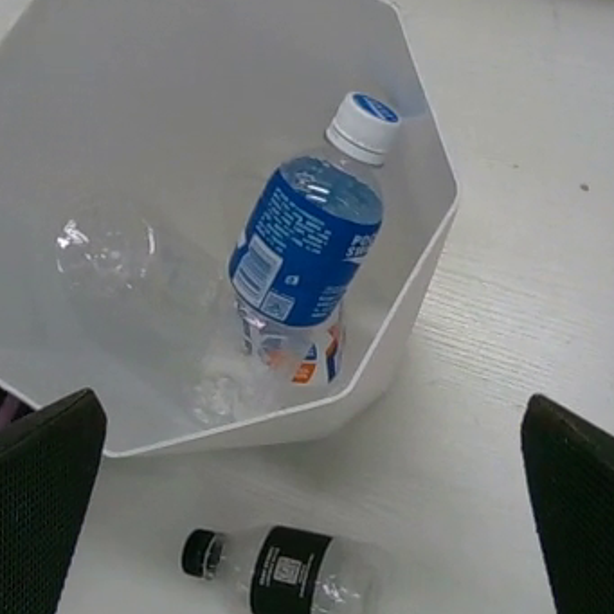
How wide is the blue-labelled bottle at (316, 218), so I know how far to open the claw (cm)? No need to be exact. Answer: 6 centimetres.
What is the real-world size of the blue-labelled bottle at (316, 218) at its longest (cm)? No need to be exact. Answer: 12 centimetres.
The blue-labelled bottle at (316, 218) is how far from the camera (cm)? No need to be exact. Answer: 33 centimetres.
